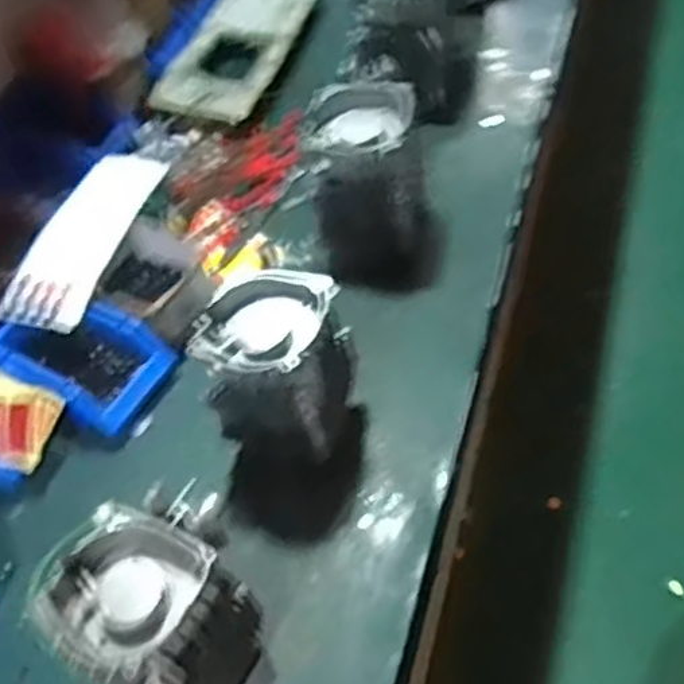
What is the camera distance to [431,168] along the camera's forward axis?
1100 mm

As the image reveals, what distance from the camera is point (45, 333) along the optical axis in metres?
0.948

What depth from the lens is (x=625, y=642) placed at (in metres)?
1.458

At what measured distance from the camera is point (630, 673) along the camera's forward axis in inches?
56.02

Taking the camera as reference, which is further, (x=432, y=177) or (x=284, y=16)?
(x=284, y=16)

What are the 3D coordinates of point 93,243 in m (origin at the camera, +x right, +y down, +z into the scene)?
(-0.297, -0.118, 0.973)

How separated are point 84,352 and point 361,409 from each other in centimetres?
33.7

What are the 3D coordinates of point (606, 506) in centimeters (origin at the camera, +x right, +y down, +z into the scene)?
(55.0, 34.3, 165.5)

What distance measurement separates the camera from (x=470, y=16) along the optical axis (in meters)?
1.337

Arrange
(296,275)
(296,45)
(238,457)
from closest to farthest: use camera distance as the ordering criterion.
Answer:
(296,275)
(238,457)
(296,45)

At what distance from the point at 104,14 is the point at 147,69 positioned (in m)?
0.176

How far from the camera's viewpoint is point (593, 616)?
1.518 m

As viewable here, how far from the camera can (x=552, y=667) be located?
1.490 meters

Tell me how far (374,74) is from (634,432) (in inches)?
42.53

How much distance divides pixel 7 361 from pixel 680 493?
132.6 cm

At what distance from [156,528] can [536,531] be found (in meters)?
1.133

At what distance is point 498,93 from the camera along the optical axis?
3.944 ft

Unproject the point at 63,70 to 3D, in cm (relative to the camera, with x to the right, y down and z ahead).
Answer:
(-39.0, -38.1, 114.8)

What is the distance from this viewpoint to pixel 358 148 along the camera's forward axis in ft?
2.910

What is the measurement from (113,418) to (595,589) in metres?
1.070

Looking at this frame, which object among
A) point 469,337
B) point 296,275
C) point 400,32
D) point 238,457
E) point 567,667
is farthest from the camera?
point 567,667

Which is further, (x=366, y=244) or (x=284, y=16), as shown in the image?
(x=284, y=16)

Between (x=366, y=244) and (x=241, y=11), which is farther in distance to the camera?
(x=241, y=11)
